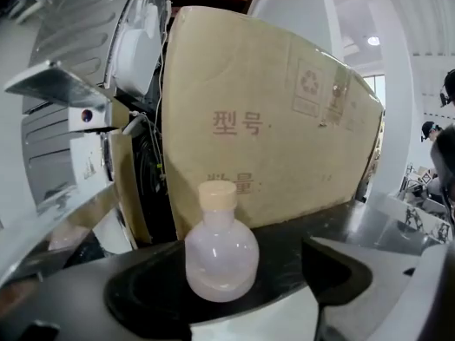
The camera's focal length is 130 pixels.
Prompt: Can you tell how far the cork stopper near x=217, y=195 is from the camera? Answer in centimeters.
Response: Its depth is about 9 centimeters.

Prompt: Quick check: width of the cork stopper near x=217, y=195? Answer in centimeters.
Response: About 3 centimeters, judging by the image.

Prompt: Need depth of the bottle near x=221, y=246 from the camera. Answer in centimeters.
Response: 8 centimeters from the camera.

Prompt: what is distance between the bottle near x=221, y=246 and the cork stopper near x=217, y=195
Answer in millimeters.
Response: About 35 millimeters, straight-line.

